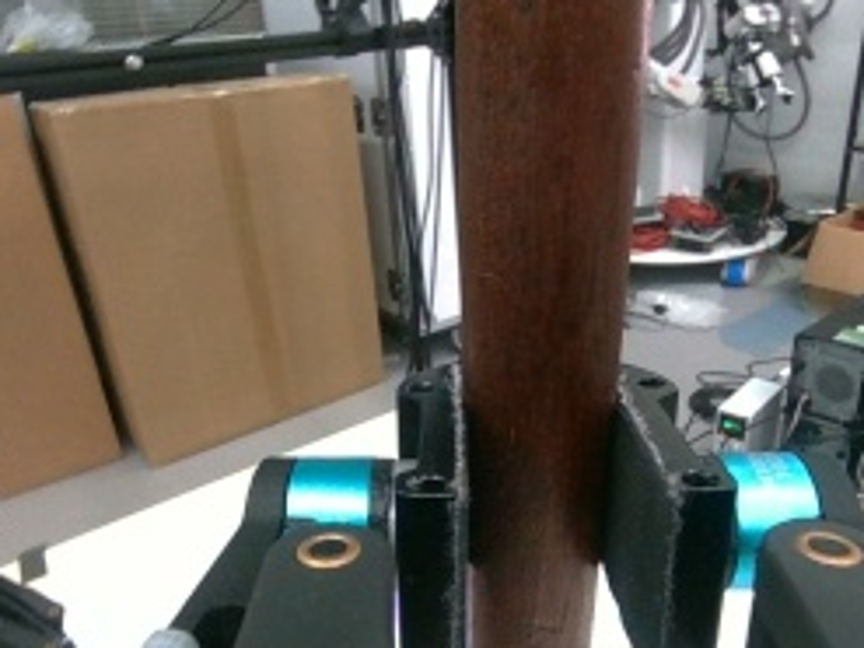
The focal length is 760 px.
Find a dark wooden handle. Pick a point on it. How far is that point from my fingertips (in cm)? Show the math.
Where the fingertips would meet: pixel (512, 456), depth: about 11.2 cm
Dark wooden handle: pixel (540, 530), depth: about 9.9 cm
Ahead = object depth - fingertip depth = 9.9 - 11.2 = -1.3 cm
Right of the fingertips: about 0.3 cm
Down from the fingertips: about 0.9 cm
Straight-line distance = sqrt(ahead^2 + right^2 + down^2) = sqrt((-1.3)^2 + 0.3^2 + 0.9^2) = 1.6 cm
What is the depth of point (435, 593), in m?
0.08
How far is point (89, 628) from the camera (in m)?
0.58
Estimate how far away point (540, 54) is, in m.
0.07
